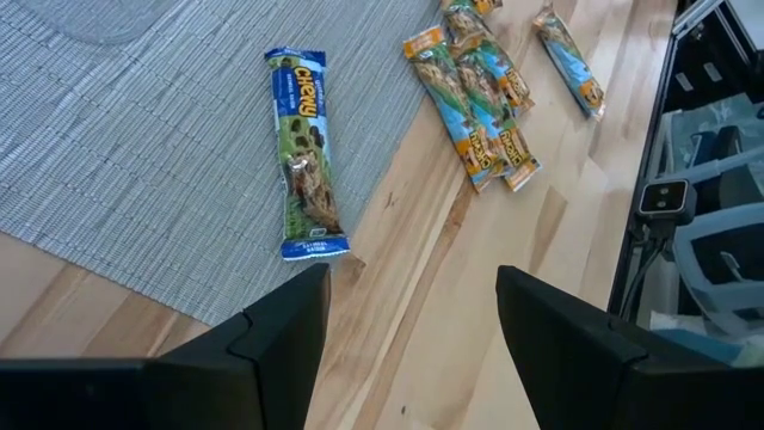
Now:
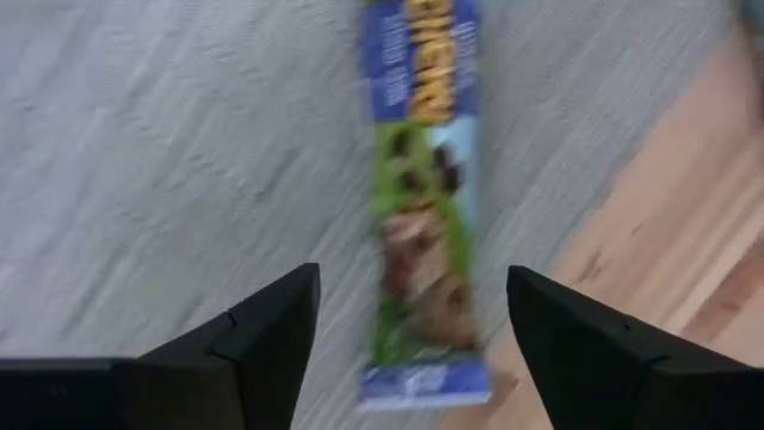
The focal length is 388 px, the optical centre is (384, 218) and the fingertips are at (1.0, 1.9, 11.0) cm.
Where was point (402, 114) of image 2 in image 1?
[295, 112]
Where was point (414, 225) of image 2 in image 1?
[304, 160]
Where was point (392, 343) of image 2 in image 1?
[297, 221]
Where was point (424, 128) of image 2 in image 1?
[306, 118]
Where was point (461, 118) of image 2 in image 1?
[320, 116]
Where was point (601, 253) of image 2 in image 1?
[392, 193]
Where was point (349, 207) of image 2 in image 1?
[268, 163]
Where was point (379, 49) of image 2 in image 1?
[283, 86]
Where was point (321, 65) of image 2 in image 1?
[253, 94]
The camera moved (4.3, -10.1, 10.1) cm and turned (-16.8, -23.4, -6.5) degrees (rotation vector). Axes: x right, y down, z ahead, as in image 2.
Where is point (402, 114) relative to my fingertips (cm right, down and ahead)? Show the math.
Match in image 1: (295, 112)
Lens distortion: small
Without the rotation = (295, 112) rotated by (16.8, 23.4, 6.5) degrees = (477, -27)
Disparity in y = -27 - 114 = -141 px
Pixels from centre = -27 - 218 = -245 px
Depth = (focal length * move down - pixels from centre * move ahead) / disparity = (388 * (-10.1) - (-245) * 10.1) / (-141) = (-3918.8 - (-2474.5)) / (-141) = -1444.3 / (-141) = 10.2 cm
Right of the camera = (x - centre x) * depth / focal length = (402 - 384) * 10.2 / 388 = 0.5 cm
Down from the camera = (y - centre y) * depth / focal length = (114 - 218) * 10.2 / 388 = -2.7 cm
Offset = (right, down, depth) - fingertips = (0.5, -2.7, 10.2) - (1.0, 1.9, 11.0) = (-0.5, -4.6, -0.8) cm
Between the fingers? no
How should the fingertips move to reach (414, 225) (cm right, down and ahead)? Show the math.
Match in image 1: (304, 160)
Lens distortion: small
Without the rotation = (304, 160) rotated by (16.8, 23.4, 6.5) degrees = (481, 32)
Disparity in y = 32 - 225 = -193 px
Pixels from centre = 32 - 218 = -186 px
Depth = (focal length * move down - pixels from centre * move ahead) / disparity = (388 * (-10.1) - (-186) * 10.1) / (-193) = (-3918.8 - (-1878.6)) / (-193) = -2040.2 / (-193) = 10.6 cm
Right of the camera = (x - centre x) * depth / focal length = (414 - 384) * 10.6 / 388 = 0.8 cm
Down from the camera = (y - centre y) * depth / focal length = (225 - 218) * 10.6 / 388 = 0.2 cm
Offset = (right, down, depth) - fingertips = (0.8, 0.2, 10.6) - (1.0, 1.9, 11.0) = (-0.2, -1.7, -0.4) cm
Between the fingers? maybe
